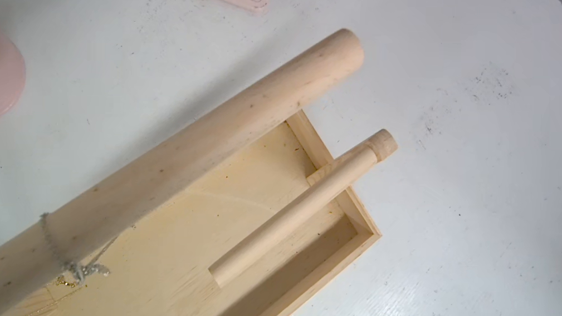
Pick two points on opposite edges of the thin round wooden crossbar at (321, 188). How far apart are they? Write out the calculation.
Actual size ≈ 14.4 cm
Edge pixels: (213, 275), (390, 134)
Size in pixels = √((390 − 213)² + (275 − 134)²) = 226 px
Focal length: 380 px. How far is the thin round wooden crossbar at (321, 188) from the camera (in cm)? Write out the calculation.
Distance from the camera = focal length × actual size / size in pixels = 380 × 14.4 / 226 = 24.2 cm
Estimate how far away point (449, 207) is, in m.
0.422
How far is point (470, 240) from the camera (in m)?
0.421
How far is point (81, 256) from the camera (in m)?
0.121
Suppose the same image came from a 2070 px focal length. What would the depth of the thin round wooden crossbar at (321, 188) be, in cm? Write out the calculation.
Distance from the camera = focal length × actual size / size in pixels = 2070 × 14.4 / 226 = 131.9 cm
